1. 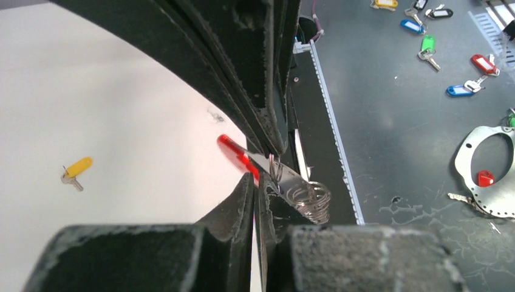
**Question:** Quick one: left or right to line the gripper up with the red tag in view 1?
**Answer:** right

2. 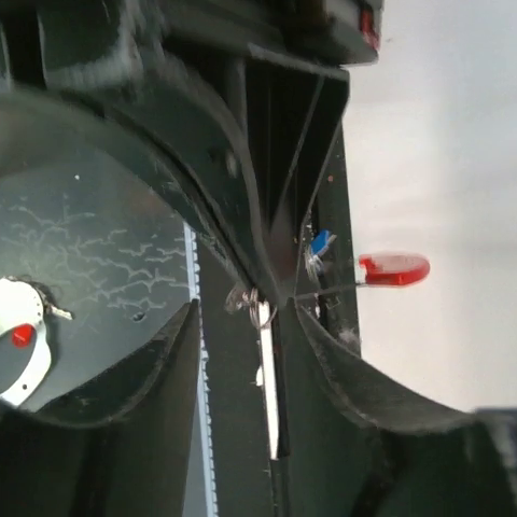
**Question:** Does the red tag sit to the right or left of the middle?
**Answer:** left

